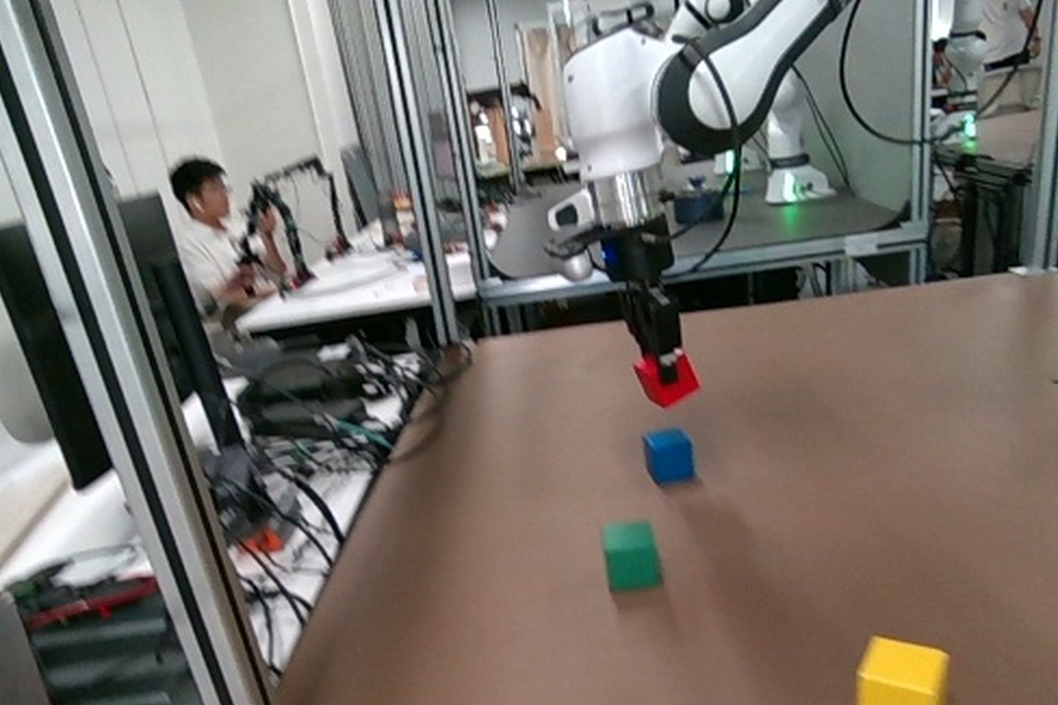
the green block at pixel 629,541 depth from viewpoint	81 centimeters
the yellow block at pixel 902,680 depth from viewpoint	58 centimeters
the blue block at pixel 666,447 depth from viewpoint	100 centimeters
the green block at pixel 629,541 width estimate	5 centimeters
